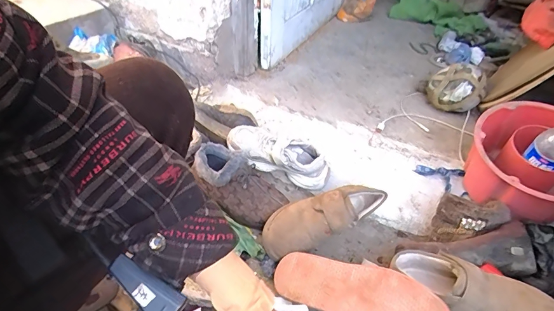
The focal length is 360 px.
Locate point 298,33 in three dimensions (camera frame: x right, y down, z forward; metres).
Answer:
(0.080, -0.445, 1.306)

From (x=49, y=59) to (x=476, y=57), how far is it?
1.30 metres

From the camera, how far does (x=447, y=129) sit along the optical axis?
0.94 m

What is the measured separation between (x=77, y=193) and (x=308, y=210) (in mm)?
450

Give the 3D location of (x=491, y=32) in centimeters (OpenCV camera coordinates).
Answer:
(83.1, -47.6, 138.8)

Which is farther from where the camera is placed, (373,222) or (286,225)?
(373,222)

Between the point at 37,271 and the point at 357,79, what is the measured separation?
1.02 metres

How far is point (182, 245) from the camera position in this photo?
27.8 cm

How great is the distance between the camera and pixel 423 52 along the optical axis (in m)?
1.35

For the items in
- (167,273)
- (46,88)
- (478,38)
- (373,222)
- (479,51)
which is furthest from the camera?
(478,38)

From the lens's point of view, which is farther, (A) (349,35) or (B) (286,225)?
(A) (349,35)

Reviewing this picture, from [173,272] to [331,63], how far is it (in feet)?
3.54

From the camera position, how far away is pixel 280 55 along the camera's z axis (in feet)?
3.96

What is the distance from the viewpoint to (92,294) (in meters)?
0.53

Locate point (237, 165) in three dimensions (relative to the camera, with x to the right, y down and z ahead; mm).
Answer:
(-79, 21, 721)

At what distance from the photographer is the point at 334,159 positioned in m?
0.88

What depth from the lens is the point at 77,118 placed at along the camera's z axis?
0.844ft

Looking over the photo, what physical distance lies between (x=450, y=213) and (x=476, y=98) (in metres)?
0.43

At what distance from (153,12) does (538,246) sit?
42.44 inches

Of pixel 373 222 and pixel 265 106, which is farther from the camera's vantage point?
pixel 265 106

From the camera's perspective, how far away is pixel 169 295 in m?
0.29

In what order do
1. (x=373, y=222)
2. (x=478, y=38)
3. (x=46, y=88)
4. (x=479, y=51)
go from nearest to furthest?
(x=46, y=88) < (x=373, y=222) < (x=479, y=51) < (x=478, y=38)

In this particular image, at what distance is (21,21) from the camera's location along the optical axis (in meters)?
0.24
